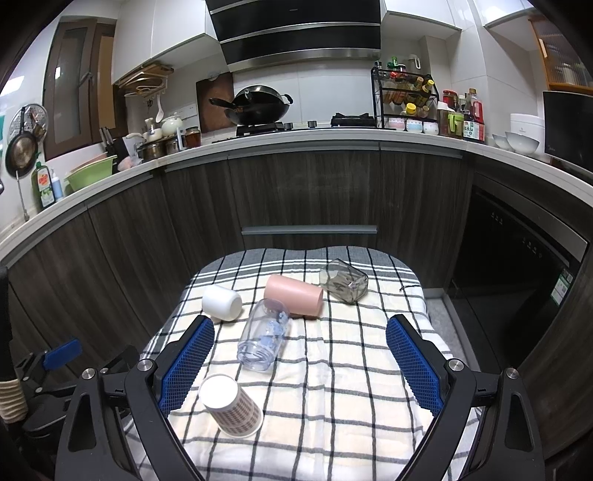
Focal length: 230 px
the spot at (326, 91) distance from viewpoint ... 109.2 centimetres.
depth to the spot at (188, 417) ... 25.6 centimetres.
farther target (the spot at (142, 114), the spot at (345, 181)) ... The spot at (142, 114).
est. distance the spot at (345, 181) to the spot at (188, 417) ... 85.7 centimetres.
